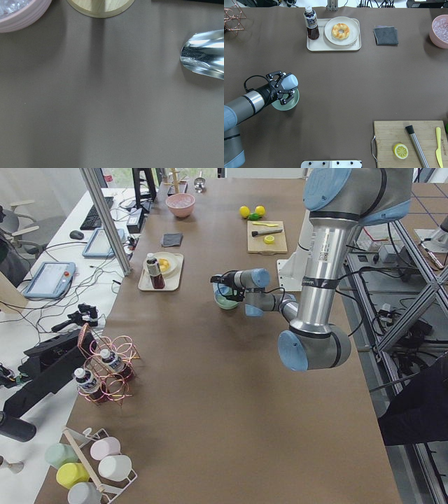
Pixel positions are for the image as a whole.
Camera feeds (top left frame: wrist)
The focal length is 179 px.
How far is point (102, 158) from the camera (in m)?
0.311
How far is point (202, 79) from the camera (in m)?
0.331
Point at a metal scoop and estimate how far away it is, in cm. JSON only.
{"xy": [212, 57], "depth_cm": 31.2}
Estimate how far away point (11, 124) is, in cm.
30.6
